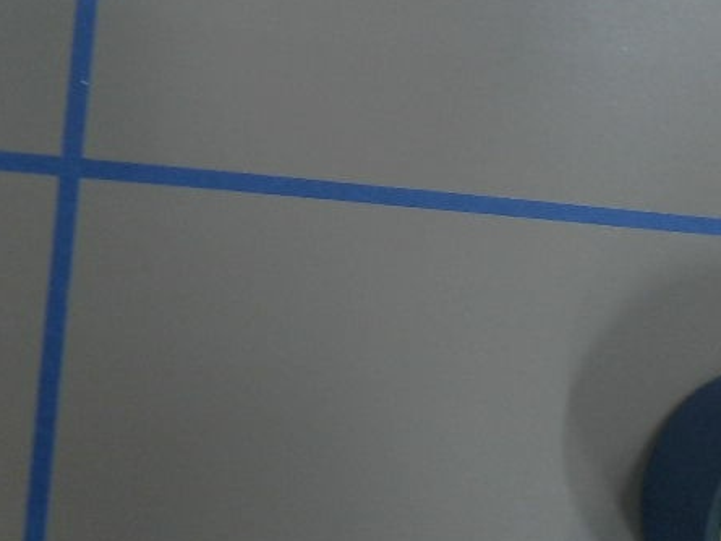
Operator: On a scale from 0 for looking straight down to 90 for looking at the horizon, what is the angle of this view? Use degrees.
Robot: 5°.
